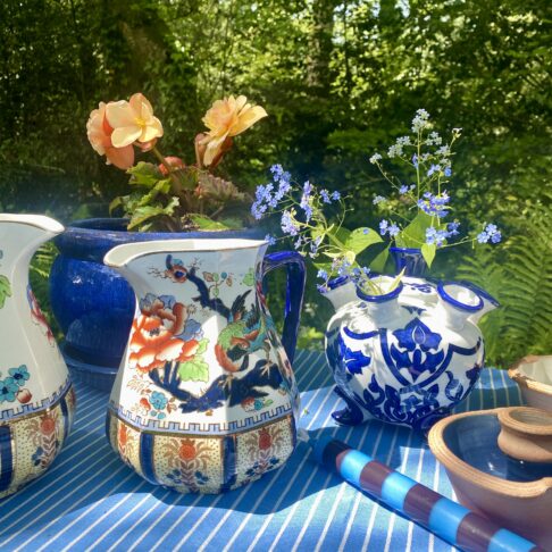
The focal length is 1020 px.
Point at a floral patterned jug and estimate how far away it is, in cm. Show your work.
Pixel: (205, 365)
Edges: (202, 492), (207, 240)
Size in pixels = sqrt((207 - 202)**2 + (492 - 240)**2) = 252 px
Physical size ~ 19.7 cm
Depth = focal length * physical size / size in pixels = 1020 * 19.7 / 252 = 79.7 cm
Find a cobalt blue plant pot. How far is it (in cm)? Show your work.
Pixel: (100, 293)
Edges: (68, 364), (125, 220)
Size in pixels = sqrt((125 - 68)**2 + (364 - 220)**2) = 155 px
Physical size ~ 14.8 cm
Depth = focal length * physical size / size in pixels = 1020 * 14.8 / 155 = 97.4 cm
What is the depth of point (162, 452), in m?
0.788
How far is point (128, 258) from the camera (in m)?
0.790
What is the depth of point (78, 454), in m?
0.884
